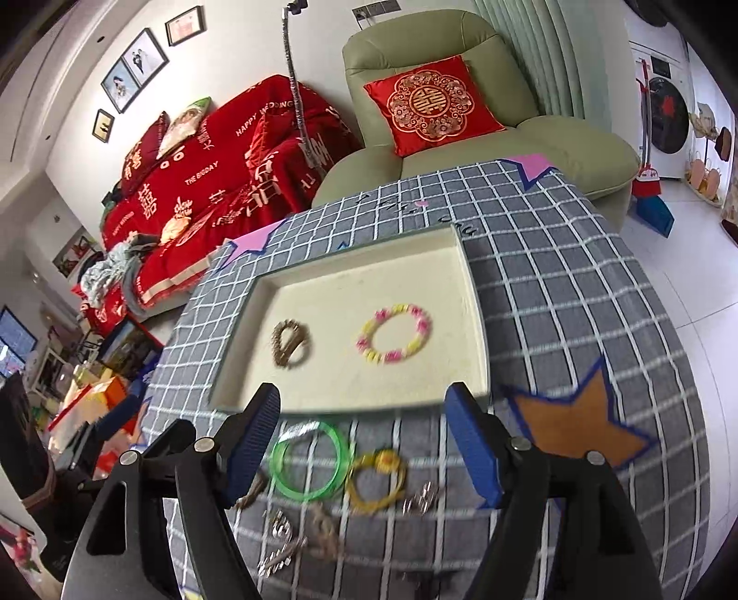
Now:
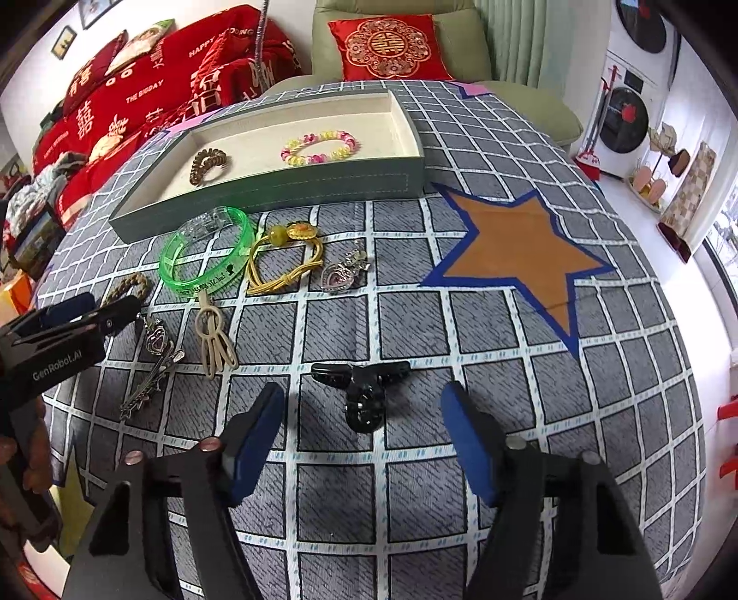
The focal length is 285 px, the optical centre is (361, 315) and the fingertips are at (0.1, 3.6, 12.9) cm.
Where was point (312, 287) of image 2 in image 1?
[398, 507]
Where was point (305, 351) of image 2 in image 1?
[392, 554]
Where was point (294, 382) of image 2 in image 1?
[386, 570]
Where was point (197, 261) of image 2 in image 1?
[302, 466]
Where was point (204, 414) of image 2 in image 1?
[325, 581]
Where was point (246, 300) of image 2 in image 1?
[349, 511]
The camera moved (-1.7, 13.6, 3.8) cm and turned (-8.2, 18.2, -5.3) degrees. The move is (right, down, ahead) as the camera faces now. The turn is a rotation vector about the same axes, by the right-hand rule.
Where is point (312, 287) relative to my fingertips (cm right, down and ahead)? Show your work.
Same point in image 1: (398, 507)
Lens distortion: too large to triangulate
Depth ≈ 15.9 cm
Right of the camera = (x - centre x) × depth / focal length = (312 - 361) × 15.9 / 285 = -2.7 cm
Down from the camera = (y - centre y) × depth / focal length = (287 - 315) × 15.9 / 285 = -1.6 cm
From the fingertips = (right, down, depth) - fingertips = (-2.7, -1.6, 15.9) - (0.1, 3.6, 12.9) = (-2.8, -5.2, 3.0) cm
Would closing now pinch that exact spot? no
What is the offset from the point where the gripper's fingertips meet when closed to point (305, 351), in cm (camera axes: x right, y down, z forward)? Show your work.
Same point in image 1: (392, 554)
Lens distortion: too large to triangulate
Depth ≈ 13.9 cm
Right of the camera = (x - centre x) × depth / focal length = (305 - 361) × 13.9 / 285 = -2.7 cm
Down from the camera = (y - centre y) × depth / focal length = (351 - 315) × 13.9 / 285 = 1.8 cm
From the fingertips = (right, down, depth) - fingertips = (-2.7, 1.8, 13.9) - (0.1, 3.6, 12.9) = (-2.8, -1.8, 1.0) cm
Would closing now pinch that exact spot? maybe
